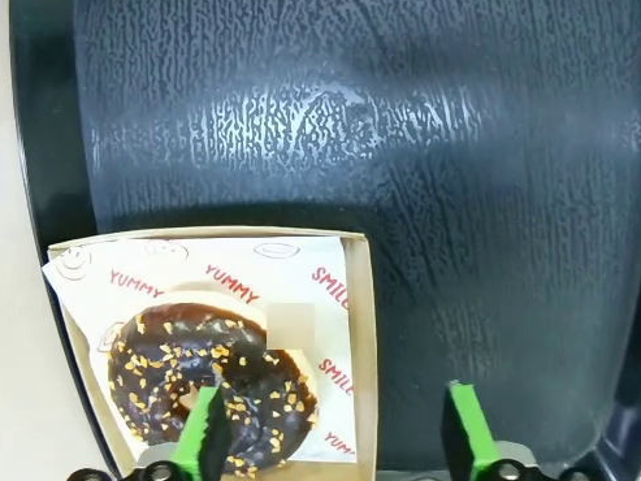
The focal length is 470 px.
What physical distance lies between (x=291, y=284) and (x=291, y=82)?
0.253ft

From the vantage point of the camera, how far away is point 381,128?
0.580 feet

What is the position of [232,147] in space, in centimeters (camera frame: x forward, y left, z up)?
(18.6, 3.6, 3.8)

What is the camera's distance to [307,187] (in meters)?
0.19

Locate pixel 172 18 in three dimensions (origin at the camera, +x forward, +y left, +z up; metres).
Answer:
(0.173, 0.060, 0.092)

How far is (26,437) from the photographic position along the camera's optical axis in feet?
0.90

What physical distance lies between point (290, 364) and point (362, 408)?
3.7cm

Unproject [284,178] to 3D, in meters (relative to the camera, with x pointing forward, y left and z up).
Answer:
(0.187, 0.015, 0.025)

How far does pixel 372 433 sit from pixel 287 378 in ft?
0.15

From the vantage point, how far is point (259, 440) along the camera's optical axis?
0.18 meters

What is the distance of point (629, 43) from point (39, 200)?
0.26m

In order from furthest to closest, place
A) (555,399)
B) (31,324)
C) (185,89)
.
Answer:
(31,324) > (555,399) > (185,89)

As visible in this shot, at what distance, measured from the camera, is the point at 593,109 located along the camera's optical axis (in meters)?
0.16

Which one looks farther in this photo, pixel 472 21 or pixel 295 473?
pixel 295 473

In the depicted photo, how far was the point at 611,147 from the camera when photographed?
0.17 meters

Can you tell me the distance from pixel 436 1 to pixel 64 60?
6.23 inches

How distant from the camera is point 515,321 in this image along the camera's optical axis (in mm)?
193

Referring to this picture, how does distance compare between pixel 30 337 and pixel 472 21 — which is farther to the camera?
pixel 30 337

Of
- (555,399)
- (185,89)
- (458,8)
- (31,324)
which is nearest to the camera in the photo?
(458,8)

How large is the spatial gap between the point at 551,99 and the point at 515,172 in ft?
0.11

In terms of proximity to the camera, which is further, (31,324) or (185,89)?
(31,324)

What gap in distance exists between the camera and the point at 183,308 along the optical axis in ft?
0.57

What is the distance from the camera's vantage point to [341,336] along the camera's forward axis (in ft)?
0.57
